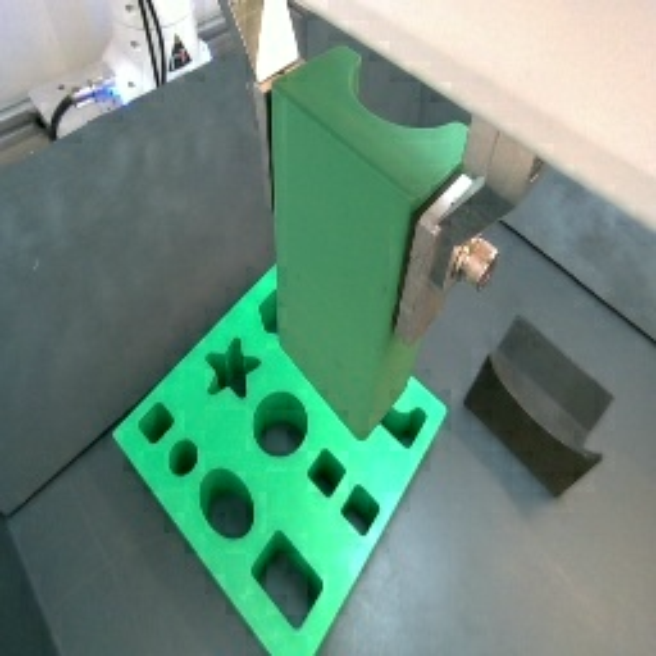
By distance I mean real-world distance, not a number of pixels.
Input: Distance, the spot at column 285, row 490 to the spot at column 342, row 557? Roughly is fine.
Output: Looks like 6 cm.
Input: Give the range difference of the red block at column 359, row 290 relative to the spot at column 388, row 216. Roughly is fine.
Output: I can't see the red block here.
Input: Which one's further back, the green board at column 193, row 475 or the spot at column 390, row 83?
Output: The spot at column 390, row 83 is deeper.
